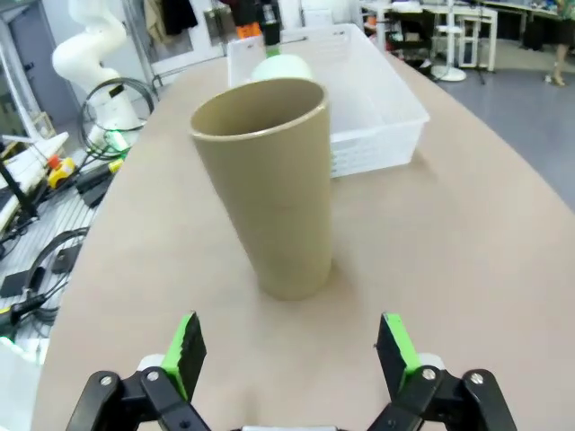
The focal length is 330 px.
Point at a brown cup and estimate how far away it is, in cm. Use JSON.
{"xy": [274, 198], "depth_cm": 18.0}
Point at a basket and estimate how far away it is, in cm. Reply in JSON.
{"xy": [382, 111], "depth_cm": 42.6}
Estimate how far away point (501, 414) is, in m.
0.06
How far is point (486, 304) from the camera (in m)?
0.23
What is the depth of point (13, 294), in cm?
53.0
